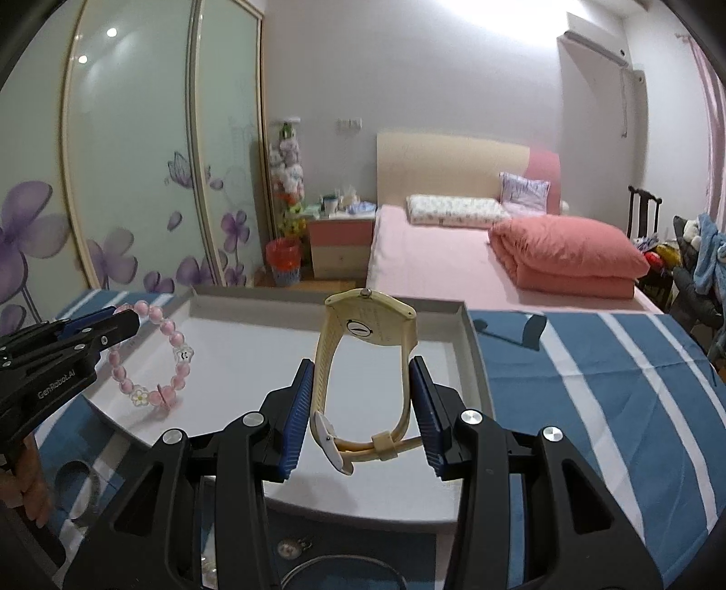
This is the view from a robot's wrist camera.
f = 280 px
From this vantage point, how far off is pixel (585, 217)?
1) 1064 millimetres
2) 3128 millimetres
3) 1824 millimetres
3)
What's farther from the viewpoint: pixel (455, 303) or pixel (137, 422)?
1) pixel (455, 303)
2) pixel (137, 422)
1)
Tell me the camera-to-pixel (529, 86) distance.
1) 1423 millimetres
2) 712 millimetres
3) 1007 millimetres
1)
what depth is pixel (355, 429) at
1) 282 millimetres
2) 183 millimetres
2)
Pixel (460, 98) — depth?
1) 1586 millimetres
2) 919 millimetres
1)
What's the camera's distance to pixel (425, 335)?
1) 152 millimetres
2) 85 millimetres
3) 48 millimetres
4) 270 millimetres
4)
